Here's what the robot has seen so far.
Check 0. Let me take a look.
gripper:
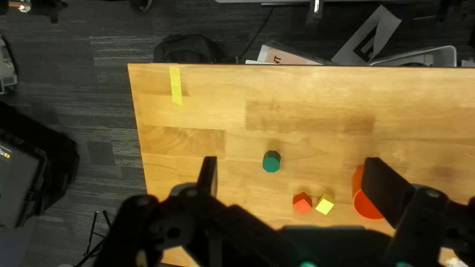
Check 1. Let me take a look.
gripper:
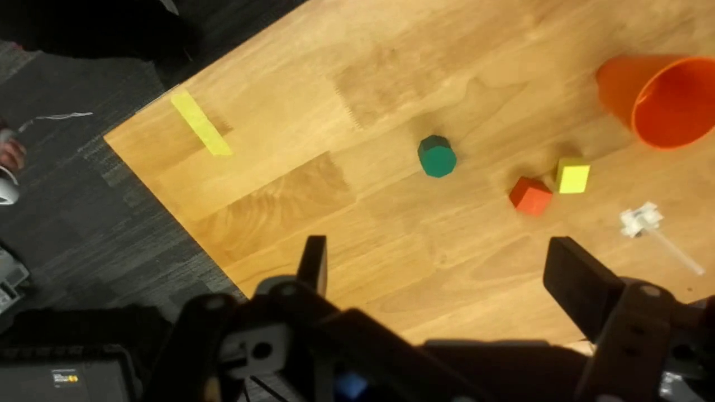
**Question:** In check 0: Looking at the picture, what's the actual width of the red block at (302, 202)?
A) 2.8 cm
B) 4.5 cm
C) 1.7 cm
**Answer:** B)

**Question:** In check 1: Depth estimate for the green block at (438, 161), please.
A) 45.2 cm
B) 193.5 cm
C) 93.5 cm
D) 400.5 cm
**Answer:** A)

